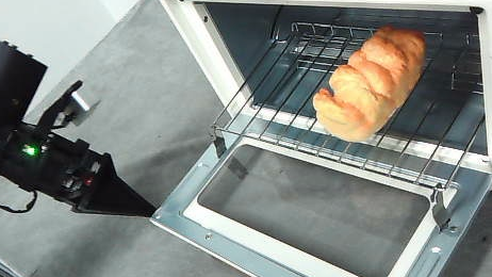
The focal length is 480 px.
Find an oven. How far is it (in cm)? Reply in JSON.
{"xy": [351, 228], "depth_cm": 45.5}
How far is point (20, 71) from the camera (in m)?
0.429
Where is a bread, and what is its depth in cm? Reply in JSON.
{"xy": [371, 86], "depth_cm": 38.2}
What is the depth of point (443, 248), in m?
0.366
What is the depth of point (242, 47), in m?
0.512
